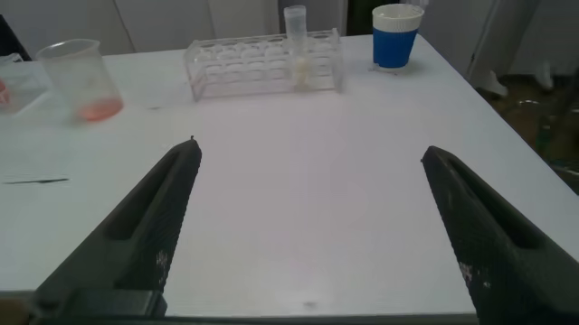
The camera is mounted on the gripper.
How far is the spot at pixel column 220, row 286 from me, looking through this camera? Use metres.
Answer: About 0.240 metres
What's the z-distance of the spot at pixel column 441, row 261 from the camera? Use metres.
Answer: About 0.241 metres
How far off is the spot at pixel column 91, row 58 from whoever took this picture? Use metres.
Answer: About 0.416 metres
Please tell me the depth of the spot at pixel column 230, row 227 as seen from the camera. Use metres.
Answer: About 0.283 metres
